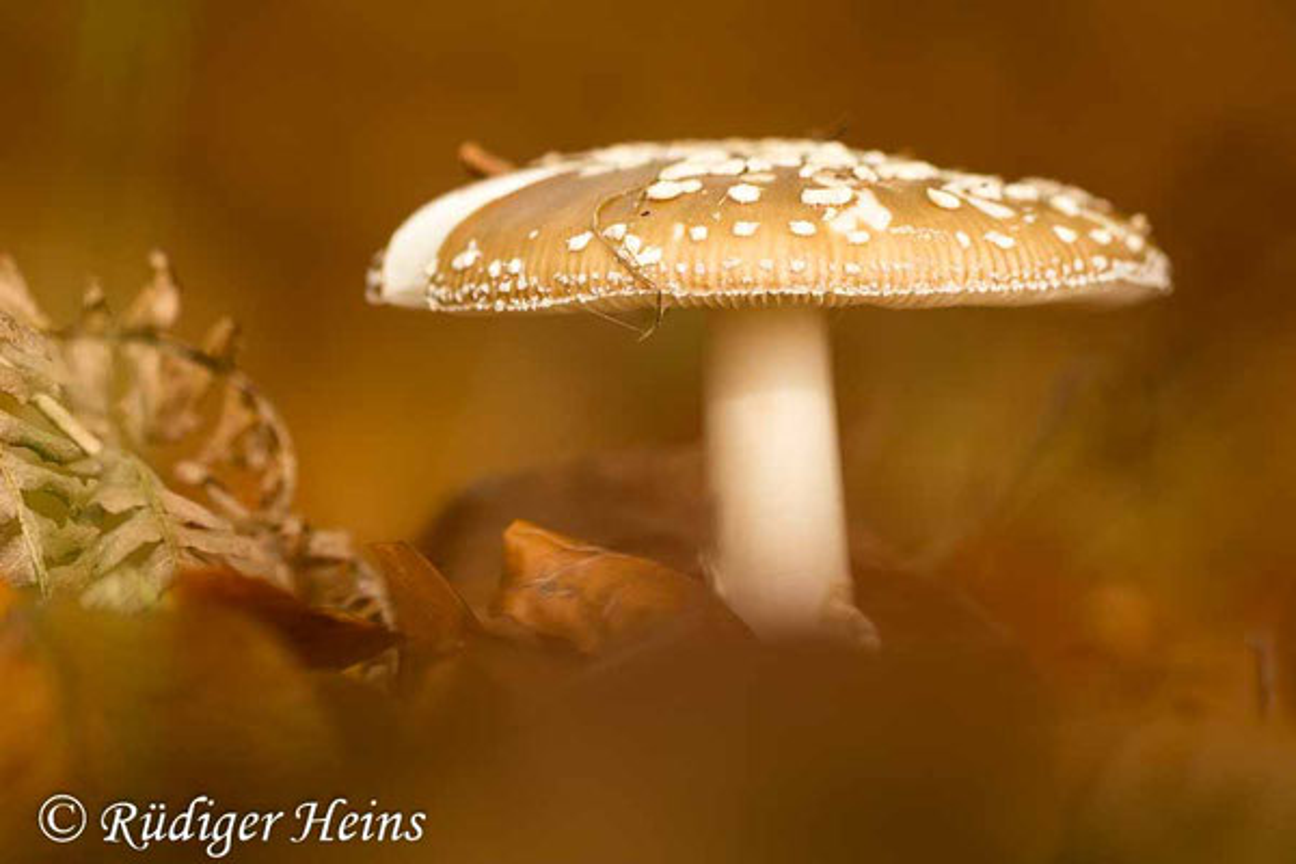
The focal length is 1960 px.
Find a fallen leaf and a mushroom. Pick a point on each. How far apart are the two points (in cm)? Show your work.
Fallen leaf: pixel (597, 595), depth ≈ 19.8 cm
Mushroom: pixel (765, 303), depth ≈ 21.6 cm
Gap in the image plane ≈ 3.6 cm
Depth gap = 21.6 - 19.8 = 1.8 cm
Total distance = √(gap in the image plane² + depth gap²) = √(3.6² + 1.8²) = 4.0 cm
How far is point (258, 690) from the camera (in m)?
0.15
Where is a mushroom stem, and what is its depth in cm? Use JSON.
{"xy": [776, 478], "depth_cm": 23.1}
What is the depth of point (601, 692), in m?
0.15
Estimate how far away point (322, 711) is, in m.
0.15
